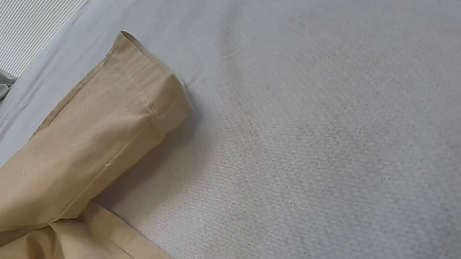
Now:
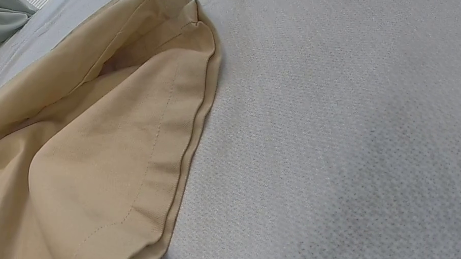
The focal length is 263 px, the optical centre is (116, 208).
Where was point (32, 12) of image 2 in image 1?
[11, 81]
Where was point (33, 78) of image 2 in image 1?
[19, 195]
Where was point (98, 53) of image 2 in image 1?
[86, 170]
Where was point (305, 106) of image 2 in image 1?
[344, 232]
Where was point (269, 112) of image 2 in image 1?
[301, 243]
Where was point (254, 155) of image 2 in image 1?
out of view
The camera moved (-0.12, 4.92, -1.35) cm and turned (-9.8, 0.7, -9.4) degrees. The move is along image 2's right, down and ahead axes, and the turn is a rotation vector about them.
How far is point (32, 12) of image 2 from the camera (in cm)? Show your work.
In image 1: (11, 81)
Lens distortion: too large to triangulate
Estimated depth ~ 104.1 cm
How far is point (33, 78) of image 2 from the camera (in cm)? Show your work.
In image 1: (19, 195)
Lens distortion: too large to triangulate
Estimated depth ~ 18.1 cm
